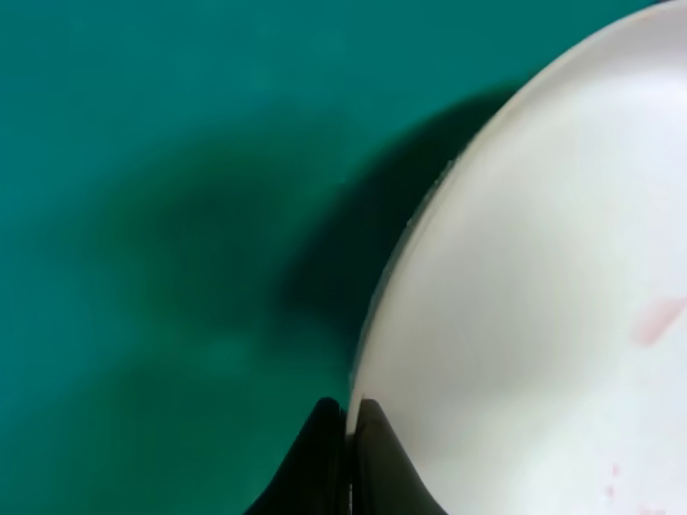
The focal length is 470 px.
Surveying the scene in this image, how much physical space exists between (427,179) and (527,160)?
4.1 centimetres

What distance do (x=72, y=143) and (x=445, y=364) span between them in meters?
0.121

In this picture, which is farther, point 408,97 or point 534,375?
point 408,97

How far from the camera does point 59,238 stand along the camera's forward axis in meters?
0.134

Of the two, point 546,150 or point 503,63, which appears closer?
point 546,150

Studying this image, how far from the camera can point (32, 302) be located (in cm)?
13.4

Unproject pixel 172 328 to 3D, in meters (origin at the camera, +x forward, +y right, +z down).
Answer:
(0.137, -0.050, 0.021)

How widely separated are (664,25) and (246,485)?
6.51 inches

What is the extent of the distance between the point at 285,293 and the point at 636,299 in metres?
0.099

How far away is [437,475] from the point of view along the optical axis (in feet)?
0.382

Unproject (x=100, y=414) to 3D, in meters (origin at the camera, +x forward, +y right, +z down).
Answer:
(0.135, -0.071, 0.046)

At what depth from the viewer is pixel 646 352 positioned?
0.431 ft

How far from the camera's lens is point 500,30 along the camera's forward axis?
14.6 cm

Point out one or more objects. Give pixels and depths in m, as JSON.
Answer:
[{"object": "white plate", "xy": [574, 286], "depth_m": 0.120}, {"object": "tray", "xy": [546, 272], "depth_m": 0.116}]

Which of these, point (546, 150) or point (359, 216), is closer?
point (546, 150)

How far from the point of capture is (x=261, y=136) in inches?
5.48

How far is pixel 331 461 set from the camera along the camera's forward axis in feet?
0.226

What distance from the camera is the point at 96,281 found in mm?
135
